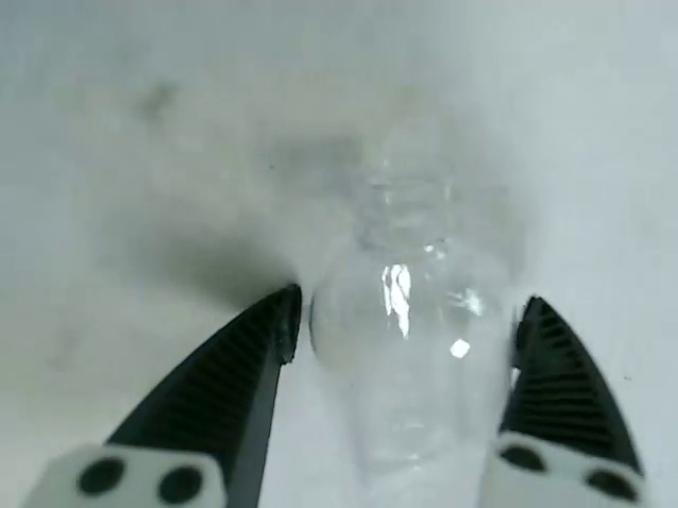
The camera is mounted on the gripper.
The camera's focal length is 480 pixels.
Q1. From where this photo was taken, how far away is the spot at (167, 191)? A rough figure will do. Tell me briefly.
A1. The spot at (167, 191) sits 0.12 metres from the camera.

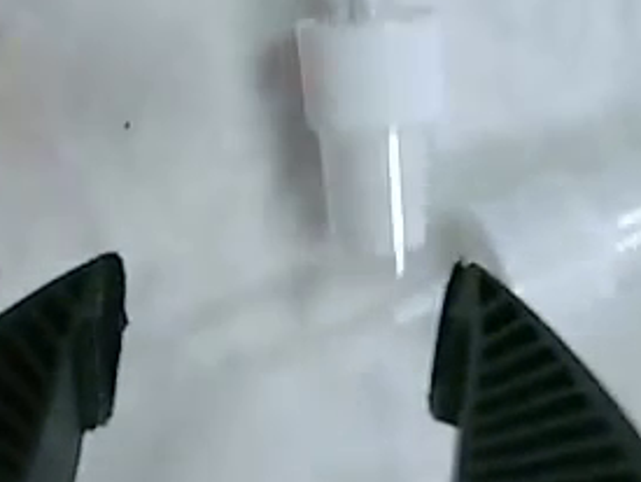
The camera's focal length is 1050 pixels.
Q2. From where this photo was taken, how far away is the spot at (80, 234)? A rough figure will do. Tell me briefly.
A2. The spot at (80, 234) sits 0.18 metres from the camera.

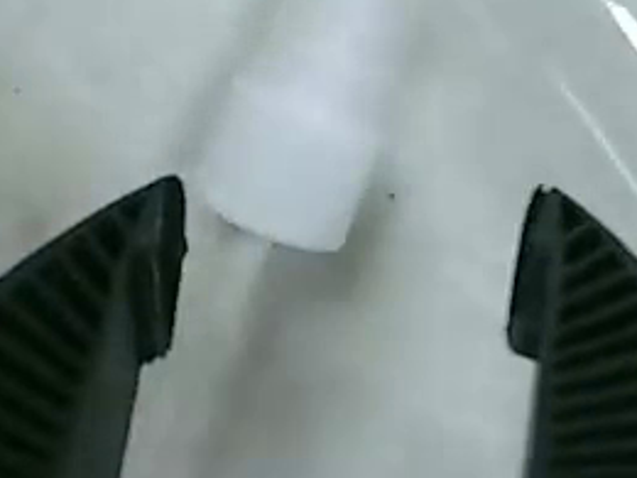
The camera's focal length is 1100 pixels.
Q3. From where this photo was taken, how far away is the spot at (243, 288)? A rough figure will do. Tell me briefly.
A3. The spot at (243, 288) sits 0.17 metres from the camera.

